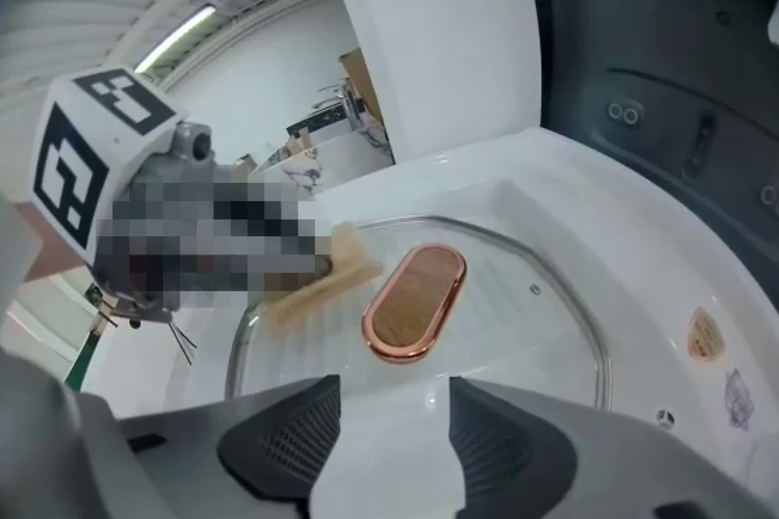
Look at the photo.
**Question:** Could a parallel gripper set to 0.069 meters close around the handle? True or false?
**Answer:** true

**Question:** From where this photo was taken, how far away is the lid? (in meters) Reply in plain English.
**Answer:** Approximately 0.166 meters.

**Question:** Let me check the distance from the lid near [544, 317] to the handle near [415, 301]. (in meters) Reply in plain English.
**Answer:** Roughly 0.143 meters in a straight line.

